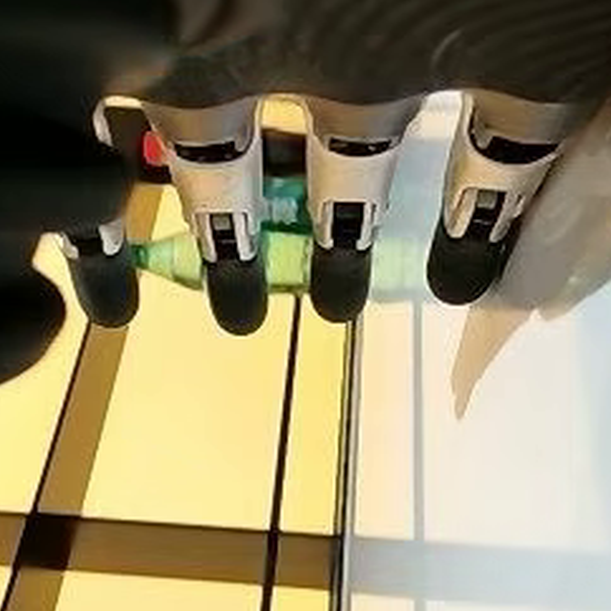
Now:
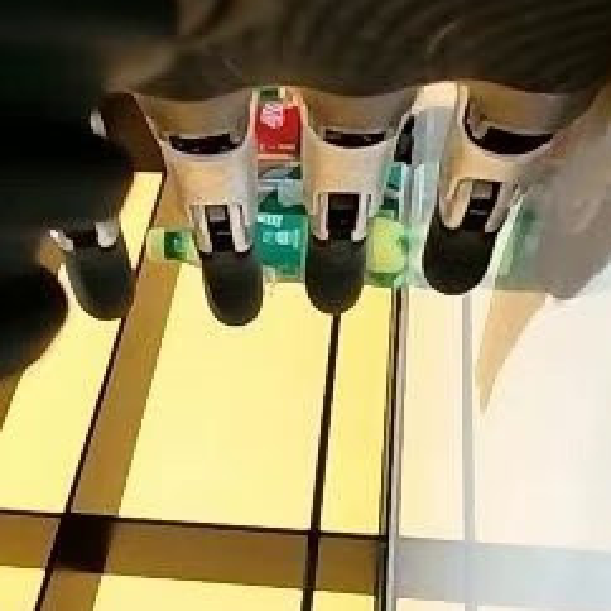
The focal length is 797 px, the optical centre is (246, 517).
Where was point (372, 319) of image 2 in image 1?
[327, 332]
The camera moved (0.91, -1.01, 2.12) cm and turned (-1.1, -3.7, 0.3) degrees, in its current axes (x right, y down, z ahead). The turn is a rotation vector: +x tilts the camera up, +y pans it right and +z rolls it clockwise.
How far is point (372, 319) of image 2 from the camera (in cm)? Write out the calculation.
Same point in image 1: (327, 332)
Lens distortion: small
With the camera's turn undone = (327, 332) rotated by (1.1, 3.7, -0.3) degrees = (379, 314)
Disparity in x = 379 - 372 = 7 px, too small to triangulate
Depth: about 65.0 cm
